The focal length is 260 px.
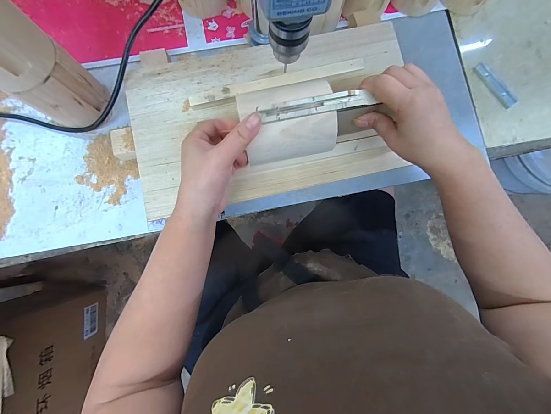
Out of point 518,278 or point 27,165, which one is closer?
point 518,278

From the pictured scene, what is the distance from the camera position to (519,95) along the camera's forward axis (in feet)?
1.27

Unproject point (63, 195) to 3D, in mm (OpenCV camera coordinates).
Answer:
(-300, -16, 363)

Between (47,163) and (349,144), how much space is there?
0.43m

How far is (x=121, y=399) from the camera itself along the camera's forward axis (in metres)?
0.21

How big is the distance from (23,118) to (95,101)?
12.6 cm

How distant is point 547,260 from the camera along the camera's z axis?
0.806 ft

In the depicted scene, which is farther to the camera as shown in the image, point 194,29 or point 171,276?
point 194,29

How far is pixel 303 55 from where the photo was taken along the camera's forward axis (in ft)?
1.19

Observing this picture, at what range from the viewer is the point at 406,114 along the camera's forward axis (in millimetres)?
241

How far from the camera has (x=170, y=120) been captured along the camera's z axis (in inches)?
13.72

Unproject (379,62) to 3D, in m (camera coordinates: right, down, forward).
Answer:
(0.146, -0.201, 0.357)

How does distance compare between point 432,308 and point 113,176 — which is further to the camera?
point 113,176

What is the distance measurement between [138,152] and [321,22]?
31.6 cm

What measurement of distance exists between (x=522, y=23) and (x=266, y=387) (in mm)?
607

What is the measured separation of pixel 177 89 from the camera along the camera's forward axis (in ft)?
1.16

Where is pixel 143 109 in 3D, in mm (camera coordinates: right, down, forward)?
(-180, -134, 349)

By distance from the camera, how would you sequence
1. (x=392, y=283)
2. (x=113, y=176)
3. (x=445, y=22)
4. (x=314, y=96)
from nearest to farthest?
(x=392, y=283) < (x=314, y=96) < (x=113, y=176) < (x=445, y=22)

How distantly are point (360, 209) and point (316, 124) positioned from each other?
0.788 feet

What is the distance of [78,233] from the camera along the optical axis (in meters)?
0.36

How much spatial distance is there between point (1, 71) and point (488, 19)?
64.4 cm

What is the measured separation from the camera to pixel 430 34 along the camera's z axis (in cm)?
39.8

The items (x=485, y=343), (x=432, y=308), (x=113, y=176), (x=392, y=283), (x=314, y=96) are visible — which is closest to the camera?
(x=485, y=343)
